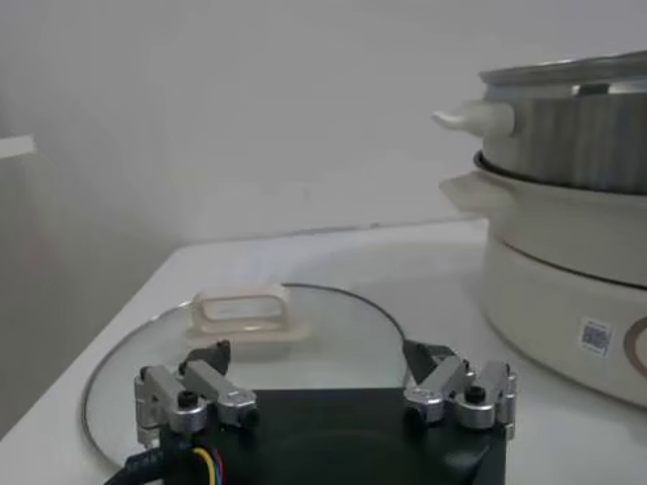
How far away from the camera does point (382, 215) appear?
2.320 ft

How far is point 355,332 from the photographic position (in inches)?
16.40

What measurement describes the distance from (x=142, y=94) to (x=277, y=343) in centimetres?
45.7

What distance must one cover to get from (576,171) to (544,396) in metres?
0.159

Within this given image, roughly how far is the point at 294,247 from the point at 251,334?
29.1 cm

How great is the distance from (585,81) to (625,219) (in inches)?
3.26

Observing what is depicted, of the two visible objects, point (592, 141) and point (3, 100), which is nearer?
point (592, 141)

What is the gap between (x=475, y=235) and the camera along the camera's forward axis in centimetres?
63.4

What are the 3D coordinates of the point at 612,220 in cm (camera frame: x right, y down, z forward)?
(17.0, -1.3, 26.6)

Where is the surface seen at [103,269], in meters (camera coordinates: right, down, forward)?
(-0.391, 0.048, 0.742)

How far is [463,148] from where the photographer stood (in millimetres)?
670

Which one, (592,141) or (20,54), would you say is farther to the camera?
(20,54)

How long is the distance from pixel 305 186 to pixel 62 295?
492 millimetres

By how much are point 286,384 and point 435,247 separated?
332 mm

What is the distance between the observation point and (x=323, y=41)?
618 millimetres

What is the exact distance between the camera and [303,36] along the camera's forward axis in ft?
2.019

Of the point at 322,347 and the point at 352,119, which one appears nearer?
the point at 322,347

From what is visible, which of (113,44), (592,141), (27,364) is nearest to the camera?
(592,141)

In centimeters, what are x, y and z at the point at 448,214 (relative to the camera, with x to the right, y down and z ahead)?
(19.8, -4.5, 70.4)

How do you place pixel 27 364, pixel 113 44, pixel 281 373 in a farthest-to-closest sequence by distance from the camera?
1. pixel 27 364
2. pixel 113 44
3. pixel 281 373

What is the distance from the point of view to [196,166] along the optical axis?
2.229 feet

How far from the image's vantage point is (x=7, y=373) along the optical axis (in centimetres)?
82.3

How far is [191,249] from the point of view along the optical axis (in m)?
0.696
